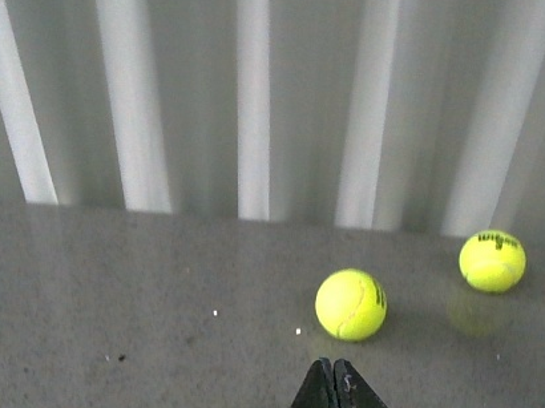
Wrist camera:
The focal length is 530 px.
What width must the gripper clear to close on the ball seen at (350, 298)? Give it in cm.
6.6 centimetres
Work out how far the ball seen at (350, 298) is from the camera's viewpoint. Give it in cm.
48.7 centimetres
